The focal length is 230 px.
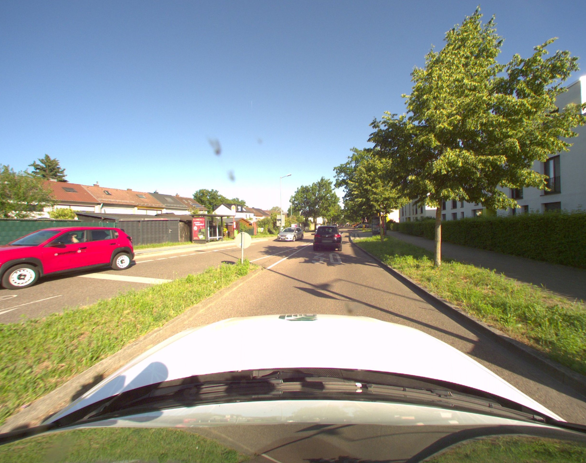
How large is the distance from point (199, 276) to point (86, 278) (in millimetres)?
3848

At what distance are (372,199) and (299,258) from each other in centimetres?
859

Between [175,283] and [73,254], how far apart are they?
4.06 meters

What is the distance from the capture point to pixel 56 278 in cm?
697

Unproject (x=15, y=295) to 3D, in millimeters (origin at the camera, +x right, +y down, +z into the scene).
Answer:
(-6154, 1393, 5284)

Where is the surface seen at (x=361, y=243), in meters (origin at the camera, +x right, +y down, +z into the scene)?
(5.36, 0.93, 18.14)

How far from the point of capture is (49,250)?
6.46m

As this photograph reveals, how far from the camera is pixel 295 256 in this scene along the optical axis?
39.0 feet

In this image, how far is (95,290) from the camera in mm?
5638

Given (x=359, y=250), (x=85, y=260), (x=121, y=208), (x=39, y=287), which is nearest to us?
(x=39, y=287)

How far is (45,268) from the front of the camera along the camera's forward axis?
20.9ft

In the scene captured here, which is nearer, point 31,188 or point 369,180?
point 369,180

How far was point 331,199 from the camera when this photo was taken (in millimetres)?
56702

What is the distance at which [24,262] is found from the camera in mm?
5961

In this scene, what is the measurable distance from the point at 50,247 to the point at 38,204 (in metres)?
20.9

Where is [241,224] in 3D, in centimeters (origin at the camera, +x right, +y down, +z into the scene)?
(-622, -90, 2861)

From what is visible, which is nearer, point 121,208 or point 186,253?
point 186,253

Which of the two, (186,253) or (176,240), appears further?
(176,240)

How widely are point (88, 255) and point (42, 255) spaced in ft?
3.51

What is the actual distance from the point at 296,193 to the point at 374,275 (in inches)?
2154

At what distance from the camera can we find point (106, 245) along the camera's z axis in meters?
7.81

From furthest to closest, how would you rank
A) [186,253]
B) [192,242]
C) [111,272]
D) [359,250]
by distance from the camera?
1. [192,242]
2. [359,250]
3. [186,253]
4. [111,272]

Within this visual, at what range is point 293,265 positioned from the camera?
9.20m
